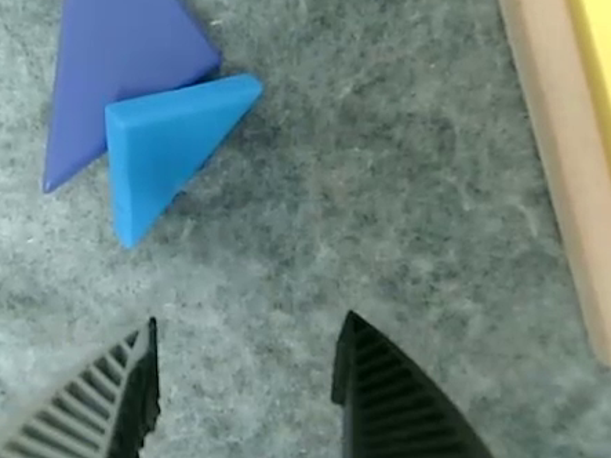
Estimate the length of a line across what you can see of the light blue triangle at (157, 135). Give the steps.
Actual size ≈ 2.3 cm
Edge pixels: (117, 102), (198, 169)
Size in pixels = √((198 - 117)² + (169 - 102)²) = 105 px
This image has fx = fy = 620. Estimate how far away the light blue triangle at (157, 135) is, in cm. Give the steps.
Distance = focal length × actual size / size in pixels = 620 × 2.3 / 105 = 13.6 cm
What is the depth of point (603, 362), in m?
0.153
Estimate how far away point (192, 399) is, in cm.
15.8
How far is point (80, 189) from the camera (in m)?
0.148
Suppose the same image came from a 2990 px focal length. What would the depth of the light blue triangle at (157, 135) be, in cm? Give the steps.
Distance = focal length × actual size / size in pixels = 2990 × 2.3 / 105 = 65.5 cm
